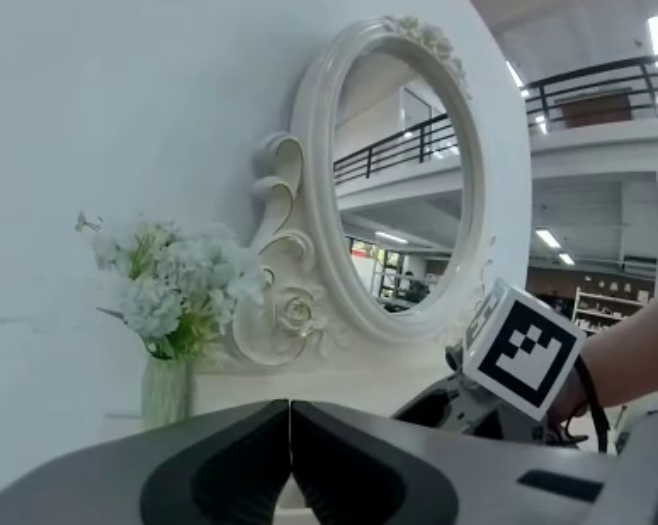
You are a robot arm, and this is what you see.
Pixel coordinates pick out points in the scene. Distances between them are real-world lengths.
The segment joining point column 216, row 364 and point column 240, row 381 has a length of 4cm.
The scene depth at point column 240, row 381 is 30cm.
When point column 473, row 345 and point column 294, row 318 are compared by distance to the camera, the closer is point column 473, row 345.
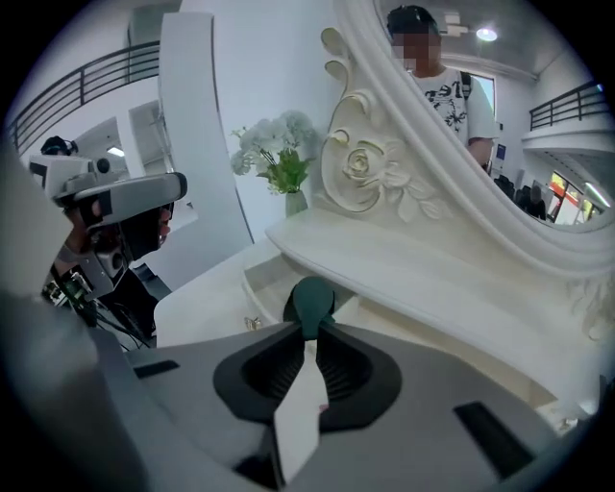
The segment joining point column 303, row 192 and point column 307, row 135 has a length of 12cm.
The scene depth at point column 307, row 135 is 21cm.
When point column 287, row 279 and point column 287, row 243 are compared by distance to the camera, the closer is point column 287, row 243.
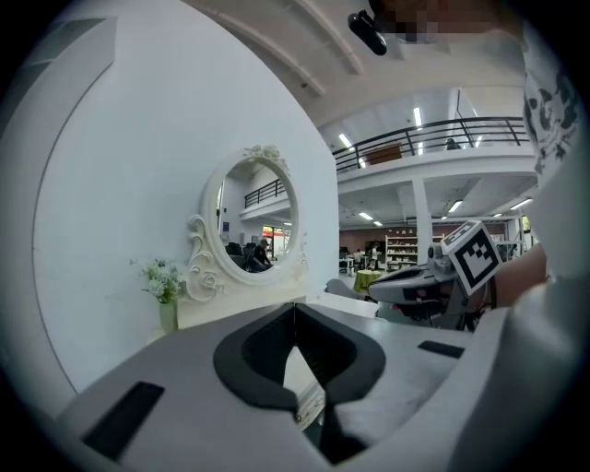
The segment joining point column 264, row 298 and point column 382, row 118 has a length of 463cm.
The scene depth at point column 281, row 137 is 74cm.
When point column 330, row 178 and point column 227, row 149 are compared by distance to the camera, the closer is point column 227, row 149.
